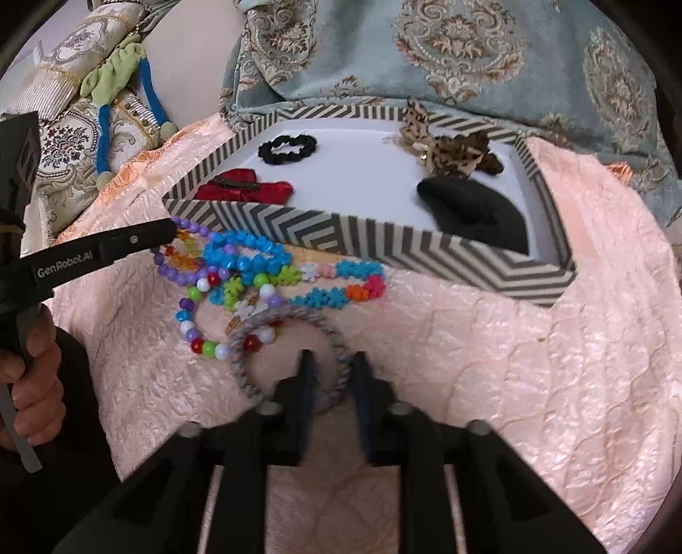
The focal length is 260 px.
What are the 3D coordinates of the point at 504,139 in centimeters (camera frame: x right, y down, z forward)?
(20.8, -18.0, 21.9)

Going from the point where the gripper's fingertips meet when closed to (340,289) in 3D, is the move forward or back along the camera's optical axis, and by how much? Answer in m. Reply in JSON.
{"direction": "forward", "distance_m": 0.021}

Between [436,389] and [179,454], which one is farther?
[436,389]

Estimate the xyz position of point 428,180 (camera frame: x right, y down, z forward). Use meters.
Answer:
(0.074, -0.083, 0.174)

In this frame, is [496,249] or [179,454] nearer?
[179,454]

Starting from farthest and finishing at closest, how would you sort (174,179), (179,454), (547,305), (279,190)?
(174,179), (279,190), (547,305), (179,454)

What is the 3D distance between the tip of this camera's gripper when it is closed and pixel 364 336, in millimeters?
22

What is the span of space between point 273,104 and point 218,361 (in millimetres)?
472

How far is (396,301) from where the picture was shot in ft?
0.47

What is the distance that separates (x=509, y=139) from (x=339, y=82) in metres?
0.28

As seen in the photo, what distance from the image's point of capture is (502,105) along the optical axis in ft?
0.79

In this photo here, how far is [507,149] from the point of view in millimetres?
225

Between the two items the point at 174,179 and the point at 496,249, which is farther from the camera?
the point at 174,179

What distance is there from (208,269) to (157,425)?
0.347ft

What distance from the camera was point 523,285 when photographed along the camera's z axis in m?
0.12

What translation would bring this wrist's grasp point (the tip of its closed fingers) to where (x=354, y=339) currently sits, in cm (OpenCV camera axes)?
(1.2, -1.2, 0.3)

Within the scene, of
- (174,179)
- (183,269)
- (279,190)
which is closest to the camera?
(183,269)

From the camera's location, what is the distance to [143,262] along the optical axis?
0.681 ft

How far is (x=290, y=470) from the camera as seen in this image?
0.305ft

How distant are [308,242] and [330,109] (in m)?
0.24

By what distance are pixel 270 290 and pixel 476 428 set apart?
12.3 cm

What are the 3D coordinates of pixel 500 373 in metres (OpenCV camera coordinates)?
(0.087, 0.042, 0.107)

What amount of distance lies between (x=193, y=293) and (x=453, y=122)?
32.2 cm

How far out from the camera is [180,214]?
20.7 centimetres

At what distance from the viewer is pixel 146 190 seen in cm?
34.8

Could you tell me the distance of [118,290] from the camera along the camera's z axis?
0.19 m

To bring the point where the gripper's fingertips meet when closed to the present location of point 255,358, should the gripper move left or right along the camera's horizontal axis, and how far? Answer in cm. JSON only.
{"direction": "left", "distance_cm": 4.0}
